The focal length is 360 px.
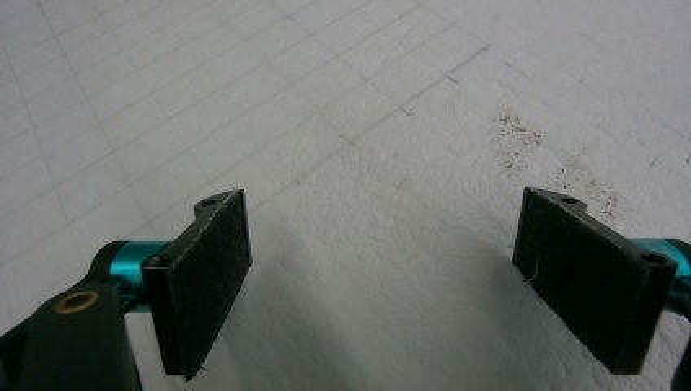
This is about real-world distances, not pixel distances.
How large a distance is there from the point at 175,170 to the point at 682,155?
0.554 ft

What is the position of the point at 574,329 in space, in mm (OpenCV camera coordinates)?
(48, 28, 73)

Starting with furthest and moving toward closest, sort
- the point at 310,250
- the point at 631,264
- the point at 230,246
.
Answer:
the point at 310,250 → the point at 230,246 → the point at 631,264

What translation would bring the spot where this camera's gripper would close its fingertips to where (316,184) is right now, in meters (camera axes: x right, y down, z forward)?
(-0.018, -0.010, 0.007)

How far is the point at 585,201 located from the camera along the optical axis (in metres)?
0.11

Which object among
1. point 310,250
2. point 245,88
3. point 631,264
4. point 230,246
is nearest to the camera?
point 631,264

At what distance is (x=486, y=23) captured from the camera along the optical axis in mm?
150

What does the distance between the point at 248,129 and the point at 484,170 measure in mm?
86

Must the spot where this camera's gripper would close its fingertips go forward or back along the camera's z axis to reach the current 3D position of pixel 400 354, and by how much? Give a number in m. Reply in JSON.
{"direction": "back", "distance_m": 0.021}

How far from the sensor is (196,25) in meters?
0.17

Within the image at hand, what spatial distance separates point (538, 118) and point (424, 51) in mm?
53

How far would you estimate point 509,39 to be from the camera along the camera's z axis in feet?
0.47

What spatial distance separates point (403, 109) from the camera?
13.1 centimetres

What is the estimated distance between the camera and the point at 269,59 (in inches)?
6.05

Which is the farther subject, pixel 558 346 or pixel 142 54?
pixel 142 54

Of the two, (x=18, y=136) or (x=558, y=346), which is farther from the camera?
(x=18, y=136)

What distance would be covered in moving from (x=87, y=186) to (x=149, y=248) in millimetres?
83

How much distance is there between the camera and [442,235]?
10.6 centimetres

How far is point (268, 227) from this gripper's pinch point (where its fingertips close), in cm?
3.4

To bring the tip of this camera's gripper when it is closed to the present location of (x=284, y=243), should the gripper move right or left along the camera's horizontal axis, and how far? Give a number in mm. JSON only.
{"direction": "left", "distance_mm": 28}

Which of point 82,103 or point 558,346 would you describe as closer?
point 558,346

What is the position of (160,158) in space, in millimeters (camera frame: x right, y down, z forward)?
(-70, -14, 133)

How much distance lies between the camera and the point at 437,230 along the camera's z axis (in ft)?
0.35

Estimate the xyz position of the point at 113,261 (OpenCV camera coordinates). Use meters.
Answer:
(-0.045, 0.013, 0.069)

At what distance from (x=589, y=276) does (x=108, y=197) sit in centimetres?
14.6

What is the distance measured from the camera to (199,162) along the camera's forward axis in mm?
130

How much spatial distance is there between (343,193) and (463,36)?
0.09m
